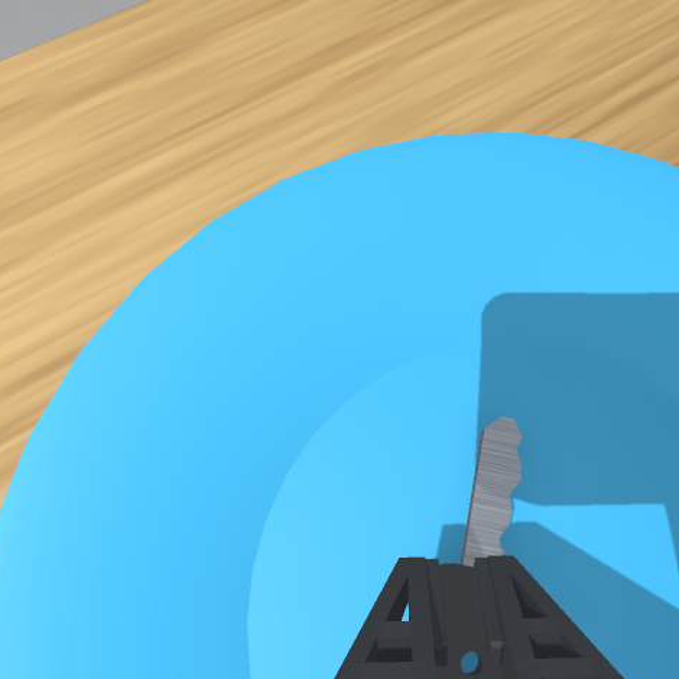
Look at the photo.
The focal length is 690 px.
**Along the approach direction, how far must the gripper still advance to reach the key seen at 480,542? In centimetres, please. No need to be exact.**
About 2 cm

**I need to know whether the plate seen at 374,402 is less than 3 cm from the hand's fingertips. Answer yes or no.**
No

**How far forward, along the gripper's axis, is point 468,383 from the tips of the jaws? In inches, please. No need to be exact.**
About 2 in

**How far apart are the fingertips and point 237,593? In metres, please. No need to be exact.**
About 0.04 m

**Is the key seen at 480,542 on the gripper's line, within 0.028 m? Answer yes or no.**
Yes

